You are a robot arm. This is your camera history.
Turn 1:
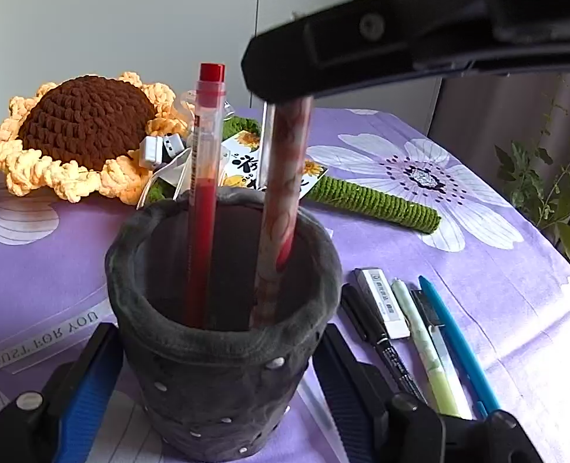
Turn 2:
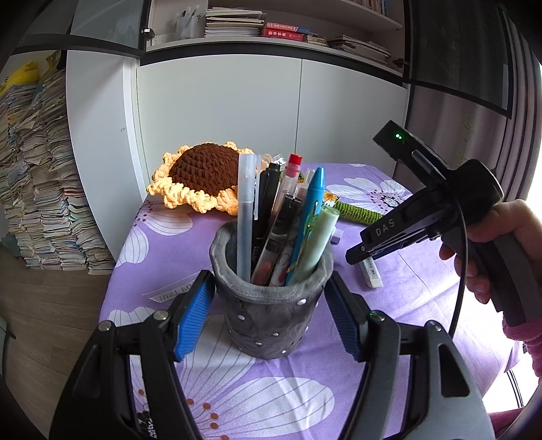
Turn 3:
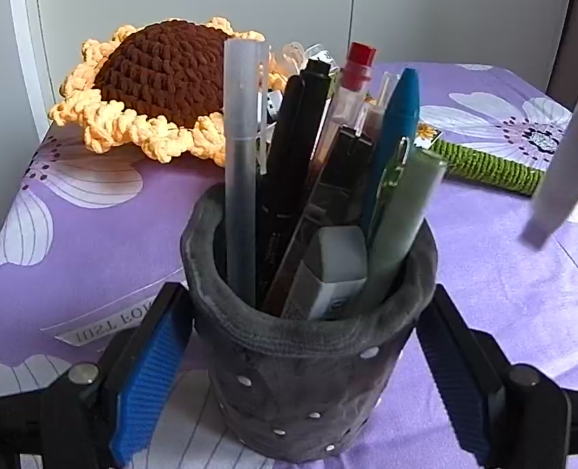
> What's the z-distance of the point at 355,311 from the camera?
0.114 m
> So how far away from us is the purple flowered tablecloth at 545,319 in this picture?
0.208 m
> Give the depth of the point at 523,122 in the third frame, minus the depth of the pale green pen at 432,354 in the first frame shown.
0.200 m
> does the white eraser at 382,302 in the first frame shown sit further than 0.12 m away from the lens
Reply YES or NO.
YES
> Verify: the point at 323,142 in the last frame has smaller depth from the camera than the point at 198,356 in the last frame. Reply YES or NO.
YES
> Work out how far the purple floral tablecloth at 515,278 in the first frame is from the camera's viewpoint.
0.281 m
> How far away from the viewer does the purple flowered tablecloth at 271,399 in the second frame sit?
0.115 m
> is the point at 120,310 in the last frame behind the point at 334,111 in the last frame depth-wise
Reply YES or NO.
YES
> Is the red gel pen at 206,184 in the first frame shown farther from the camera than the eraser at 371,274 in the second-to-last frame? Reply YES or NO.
NO
